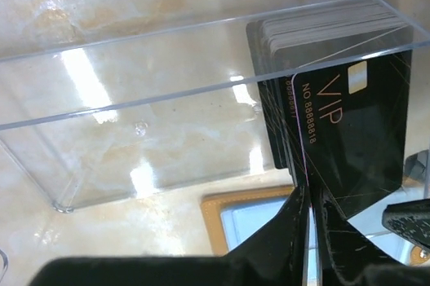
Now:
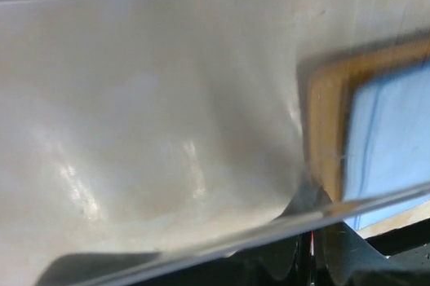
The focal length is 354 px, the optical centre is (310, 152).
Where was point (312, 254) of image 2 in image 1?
on the gripper
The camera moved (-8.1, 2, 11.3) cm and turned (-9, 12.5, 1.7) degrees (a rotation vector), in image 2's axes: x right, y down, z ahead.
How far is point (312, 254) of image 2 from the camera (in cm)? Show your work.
Match in image 1: it moves with the camera, so can't triangulate
Depth ≈ 8.4 cm
